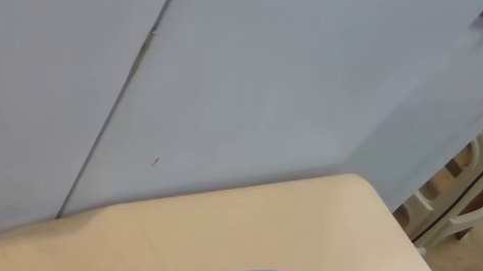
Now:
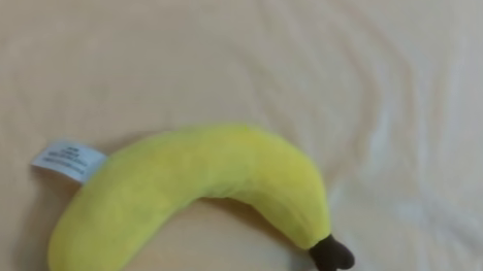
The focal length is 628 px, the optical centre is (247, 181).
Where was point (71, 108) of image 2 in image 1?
out of view
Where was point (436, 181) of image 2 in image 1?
out of view
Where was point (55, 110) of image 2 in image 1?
out of view
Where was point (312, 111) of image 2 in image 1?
out of view
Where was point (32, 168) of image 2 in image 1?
out of view
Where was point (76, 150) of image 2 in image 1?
out of view
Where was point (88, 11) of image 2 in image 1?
out of view
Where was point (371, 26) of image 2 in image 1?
out of view
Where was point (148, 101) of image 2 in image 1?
out of view
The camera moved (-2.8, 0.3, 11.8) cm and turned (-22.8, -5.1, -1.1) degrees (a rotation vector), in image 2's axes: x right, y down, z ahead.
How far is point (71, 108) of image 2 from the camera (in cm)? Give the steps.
Same point in image 1: out of view, so can't triangulate
Depth ≈ 36.2 cm
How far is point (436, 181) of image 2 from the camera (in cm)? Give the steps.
Same point in image 1: out of view, so can't triangulate
Depth ≈ 46.3 cm
